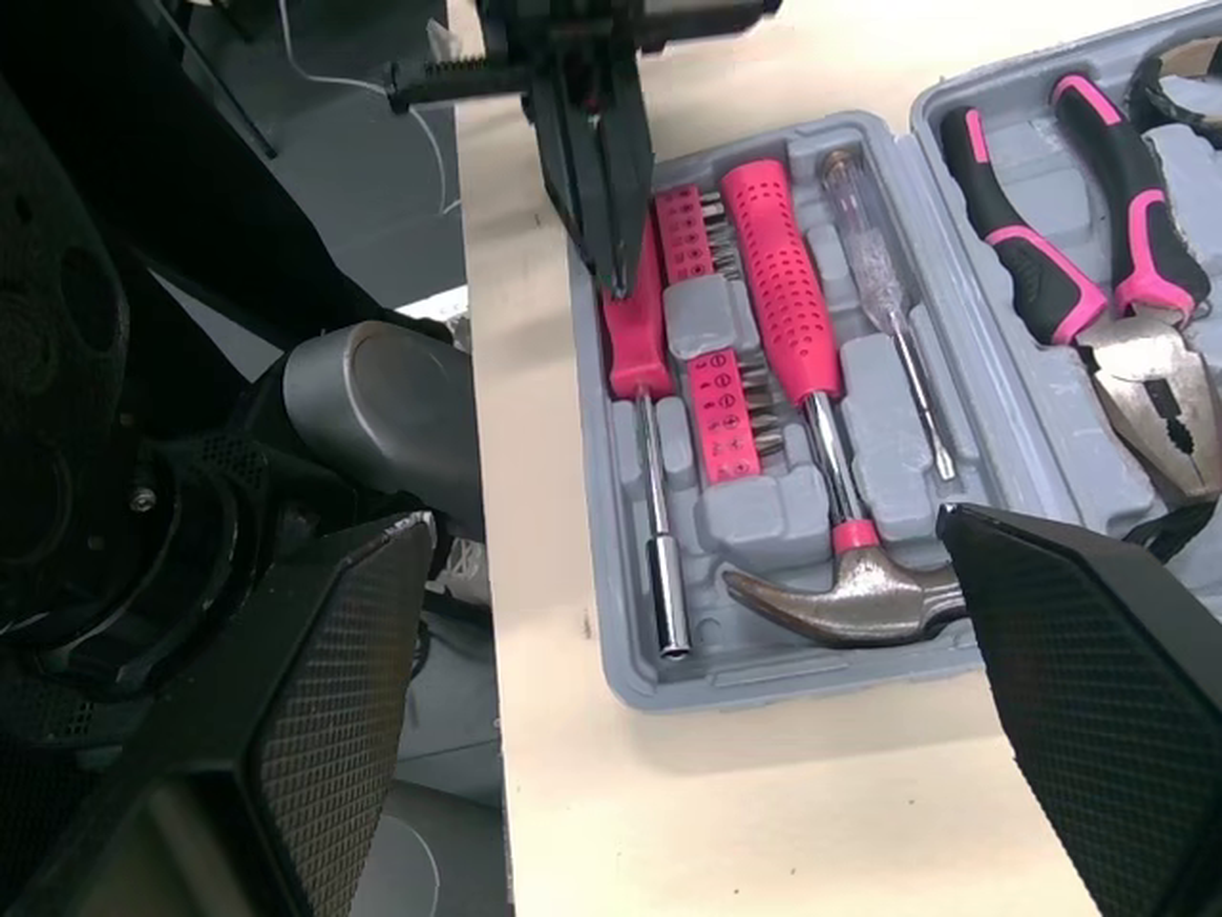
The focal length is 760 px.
The true width of the pink perforated handle @ column 787, row 295 is 0.021 m.
The distance from the camera to the pink perforated handle @ column 787, row 295 comes out to 0.240 m.
Of the hammer and the screwdriver @ column 642, row 381, the camera is farther from the screwdriver.
